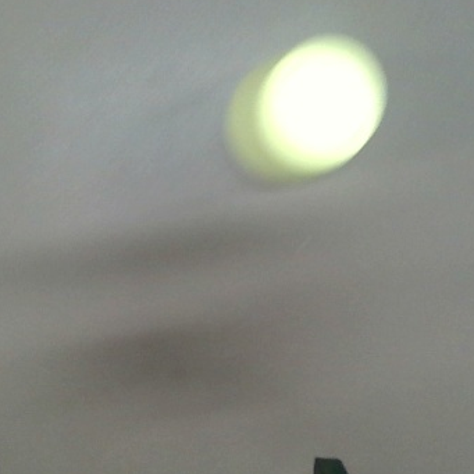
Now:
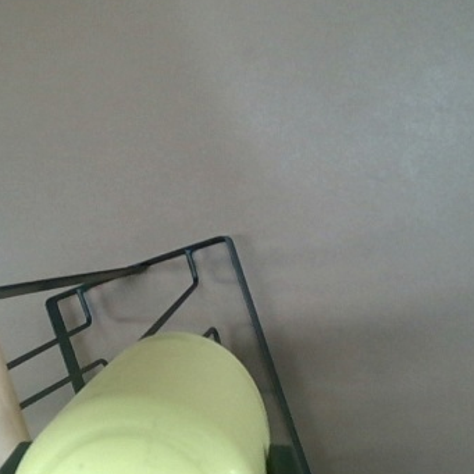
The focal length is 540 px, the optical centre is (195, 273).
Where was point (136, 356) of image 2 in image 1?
out of view
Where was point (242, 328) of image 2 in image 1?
out of view
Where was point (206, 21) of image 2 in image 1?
out of view
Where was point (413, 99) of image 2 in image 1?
out of view
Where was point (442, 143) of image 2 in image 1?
out of view
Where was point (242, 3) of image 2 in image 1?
out of view
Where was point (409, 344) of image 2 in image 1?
out of view
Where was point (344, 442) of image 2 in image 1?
out of view
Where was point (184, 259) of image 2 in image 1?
out of view
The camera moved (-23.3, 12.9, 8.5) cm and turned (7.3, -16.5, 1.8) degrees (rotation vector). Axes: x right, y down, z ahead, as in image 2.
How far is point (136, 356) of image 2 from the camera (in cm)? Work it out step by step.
Match in image 1: out of view, so can't triangulate
Estimated depth ≈ 16.1 cm
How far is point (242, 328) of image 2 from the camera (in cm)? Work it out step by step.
Match in image 1: out of view, so can't triangulate
Estimated depth ≈ 33.5 cm
